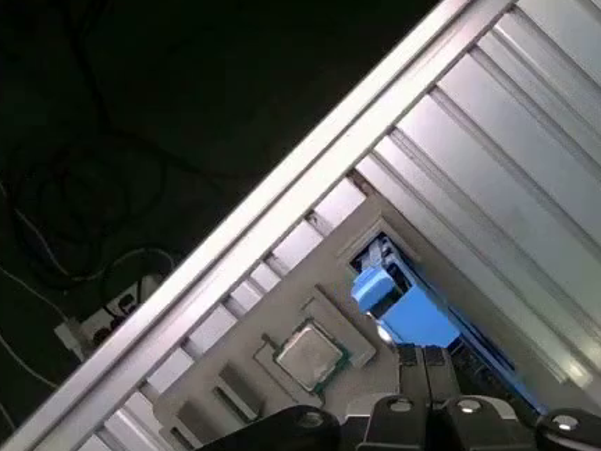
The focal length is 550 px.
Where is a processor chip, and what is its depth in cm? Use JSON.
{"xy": [308, 355], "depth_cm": 35.0}
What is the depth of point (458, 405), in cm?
11.1
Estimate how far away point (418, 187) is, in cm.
37.7
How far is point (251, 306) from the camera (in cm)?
36.9
